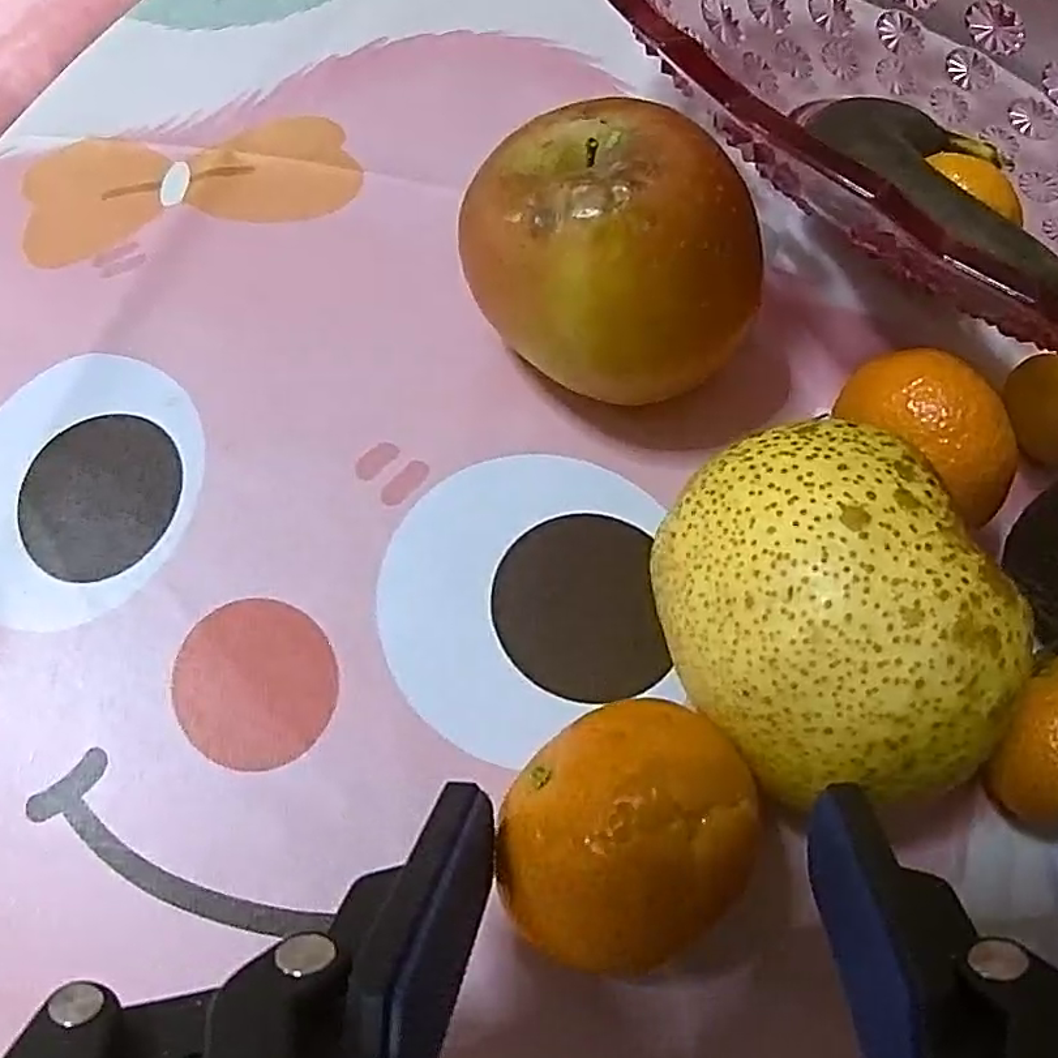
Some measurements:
required jaw opening for the large orange at (626, 842): 4.5 cm
the apple at (613, 248) to the speckled pear at (829, 620) straight line: 7.8 cm
the speckled pear at (829, 620) camera depth: 11.6 cm
